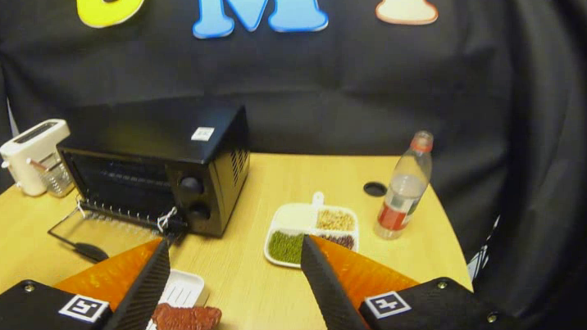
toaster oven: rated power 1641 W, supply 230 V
> In the actual world, the small white tray @ (184, 288) is how far from pixel (357, 117)? Tell me briefly.
About 55.6 centimeters apart.
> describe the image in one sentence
A two-fingered gripper with orange pads reaches over a table holding a black toaster oven, a white toaster, a divided dish of small grains or beans, a tray with a reddish-brown item, and a clear bottle, with a dark cloth behind.
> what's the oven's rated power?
1641 W
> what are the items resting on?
a light wood-look table
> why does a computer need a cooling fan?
It moves heat away from the chips so they don't overheat and slow down or shut off.
> Depth to the black electric oven @ (165, 168), please. Tell me briefly.
Maybe 34.5 centimeters.
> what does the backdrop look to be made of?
dark fabric
